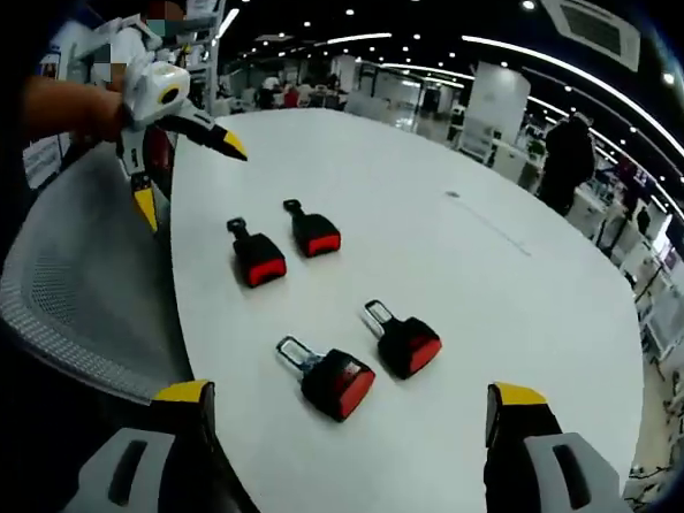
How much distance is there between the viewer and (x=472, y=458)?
0.475 ft

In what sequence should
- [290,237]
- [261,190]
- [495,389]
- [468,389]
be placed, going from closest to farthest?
[495,389] < [468,389] < [290,237] < [261,190]

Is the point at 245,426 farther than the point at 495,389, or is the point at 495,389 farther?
the point at 245,426

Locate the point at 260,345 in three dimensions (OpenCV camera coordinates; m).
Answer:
(-0.083, 0.091, 0.228)

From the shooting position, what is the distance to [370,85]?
4.312 metres

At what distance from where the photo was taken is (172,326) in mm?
226

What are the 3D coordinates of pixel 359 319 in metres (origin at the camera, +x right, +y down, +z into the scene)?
(0.020, 0.071, 0.271)

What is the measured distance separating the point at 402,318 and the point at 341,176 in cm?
45.9

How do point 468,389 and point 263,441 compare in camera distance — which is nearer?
point 263,441

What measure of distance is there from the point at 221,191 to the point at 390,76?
5313 mm

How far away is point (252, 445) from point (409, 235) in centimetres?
39.6

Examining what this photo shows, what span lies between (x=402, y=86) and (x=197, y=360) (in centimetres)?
551.6

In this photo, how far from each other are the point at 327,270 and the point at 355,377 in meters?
0.169

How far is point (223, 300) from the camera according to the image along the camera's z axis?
0.872 ft

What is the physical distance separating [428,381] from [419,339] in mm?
48

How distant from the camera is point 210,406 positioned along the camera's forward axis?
80 millimetres

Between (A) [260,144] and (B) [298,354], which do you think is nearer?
(B) [298,354]

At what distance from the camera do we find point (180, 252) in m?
0.324

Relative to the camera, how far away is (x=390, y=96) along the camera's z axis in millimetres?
4226

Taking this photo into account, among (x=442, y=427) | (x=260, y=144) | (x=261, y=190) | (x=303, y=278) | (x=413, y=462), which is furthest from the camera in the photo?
(x=260, y=144)

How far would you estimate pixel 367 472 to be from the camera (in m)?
0.140

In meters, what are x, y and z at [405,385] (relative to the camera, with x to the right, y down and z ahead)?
(0.063, 0.127, 0.210)

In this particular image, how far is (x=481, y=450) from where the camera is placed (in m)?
0.150
